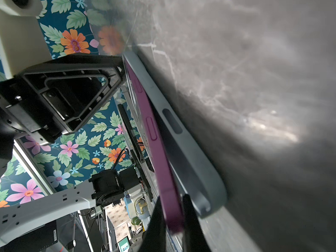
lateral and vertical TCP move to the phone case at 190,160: Right by 1.2 centimetres, then up by 3.0 centimetres
